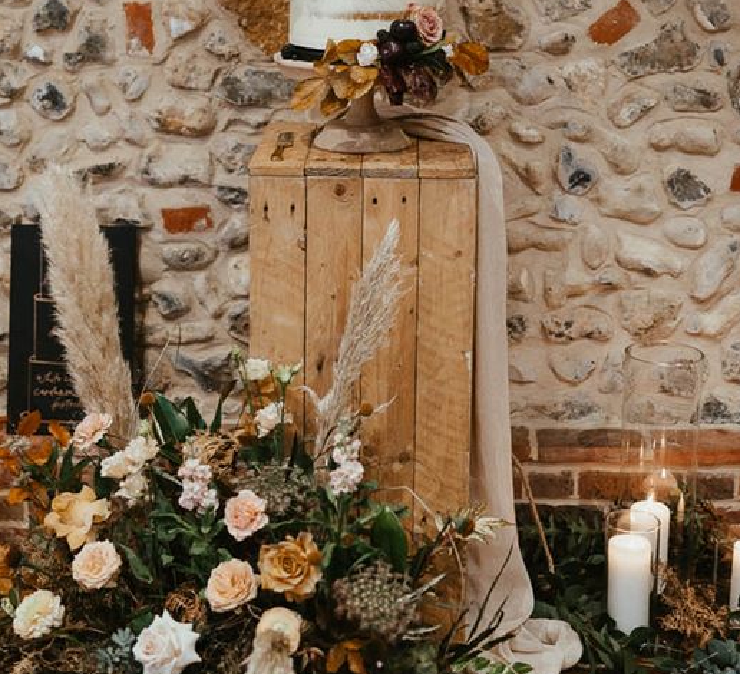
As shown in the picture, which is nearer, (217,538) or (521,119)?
(217,538)

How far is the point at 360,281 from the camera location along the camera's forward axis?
2383 millimetres

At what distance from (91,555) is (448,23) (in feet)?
4.82

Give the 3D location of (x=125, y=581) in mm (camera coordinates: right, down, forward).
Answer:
(-443, 443, 2526)

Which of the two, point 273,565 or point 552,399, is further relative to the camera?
point 552,399

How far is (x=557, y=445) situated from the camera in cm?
334

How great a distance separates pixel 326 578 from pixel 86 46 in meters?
1.45

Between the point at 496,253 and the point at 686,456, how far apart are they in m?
0.63

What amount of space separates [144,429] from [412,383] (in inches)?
20.7

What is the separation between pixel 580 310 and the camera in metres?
3.29

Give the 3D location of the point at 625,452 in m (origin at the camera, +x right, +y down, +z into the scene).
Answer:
(0.55, 0.25, 3.04)

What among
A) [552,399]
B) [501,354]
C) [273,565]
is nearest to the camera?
[273,565]

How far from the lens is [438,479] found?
2.74m

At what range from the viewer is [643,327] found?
10.8ft

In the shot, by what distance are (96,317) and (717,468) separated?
157cm

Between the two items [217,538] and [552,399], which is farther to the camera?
[552,399]

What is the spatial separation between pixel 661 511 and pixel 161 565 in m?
1.11

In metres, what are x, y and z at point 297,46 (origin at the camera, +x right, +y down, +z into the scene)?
(-0.14, -0.55, 2.71)

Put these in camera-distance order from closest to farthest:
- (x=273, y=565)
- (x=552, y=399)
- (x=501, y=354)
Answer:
(x=273, y=565) → (x=501, y=354) → (x=552, y=399)

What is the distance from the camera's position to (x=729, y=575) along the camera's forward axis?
3201 mm

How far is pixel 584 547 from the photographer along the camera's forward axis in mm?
3196

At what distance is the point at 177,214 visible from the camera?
3.26 m

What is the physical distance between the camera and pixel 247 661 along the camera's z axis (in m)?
2.19
